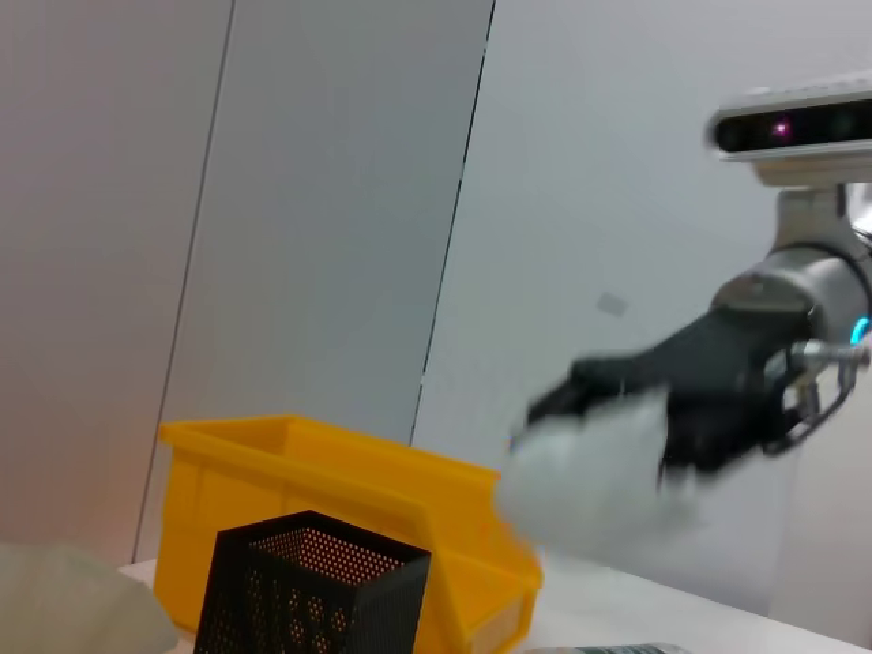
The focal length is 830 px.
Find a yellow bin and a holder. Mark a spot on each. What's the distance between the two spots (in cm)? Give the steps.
Yellow bin: pixel (356, 511), depth: about 44.9 cm
Holder: pixel (307, 585), depth: about 32.6 cm
Offset in the image plane: about 0.9 cm
Depth offset = 44.9 - 32.6 = 12.3 cm
Straight-line distance = sqrt(offset in the image plane^2 + depth offset^2) = sqrt(0.9^2 + 12.3^2) = 12.3 cm
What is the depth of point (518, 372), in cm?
94.5
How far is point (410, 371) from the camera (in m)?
0.947
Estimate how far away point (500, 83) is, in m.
0.958
